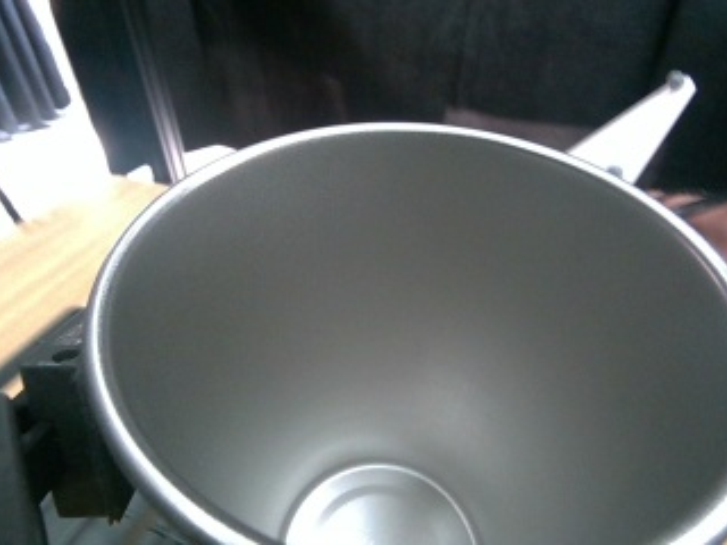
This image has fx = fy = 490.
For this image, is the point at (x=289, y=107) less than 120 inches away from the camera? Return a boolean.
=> True
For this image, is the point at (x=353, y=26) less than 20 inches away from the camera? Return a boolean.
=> False
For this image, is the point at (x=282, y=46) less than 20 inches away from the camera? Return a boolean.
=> False
